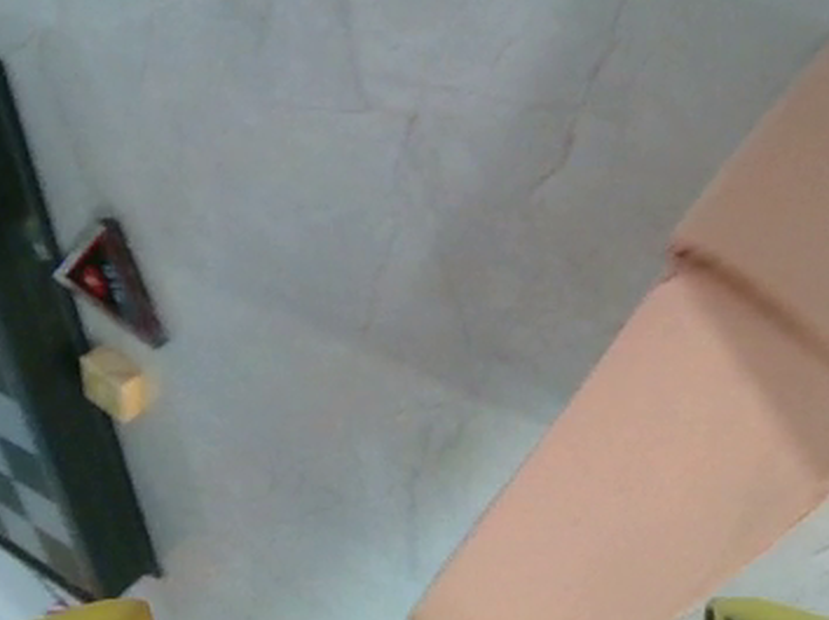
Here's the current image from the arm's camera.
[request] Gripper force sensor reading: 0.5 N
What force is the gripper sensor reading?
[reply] The gripper force sensor reads 0.5 N.
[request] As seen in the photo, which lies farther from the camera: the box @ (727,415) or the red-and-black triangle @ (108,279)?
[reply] The red-and-black triangle.
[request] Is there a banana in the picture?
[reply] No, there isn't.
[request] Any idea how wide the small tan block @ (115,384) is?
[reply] 1.7 in.
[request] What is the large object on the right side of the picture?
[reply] It is a plain, peach-coloured object with straight edges that looks like a box.
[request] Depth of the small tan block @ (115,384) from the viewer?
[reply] 18.5 in.
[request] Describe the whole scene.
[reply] A pale grey, marble-like surface with thin veins fills most of the view. A large peach-coloured object lies on the right, while a dark triangular item with red on it and a small tan block sit near a dark-edged checkered board on the left. Yellowish gripper tips show at the bottom corners.
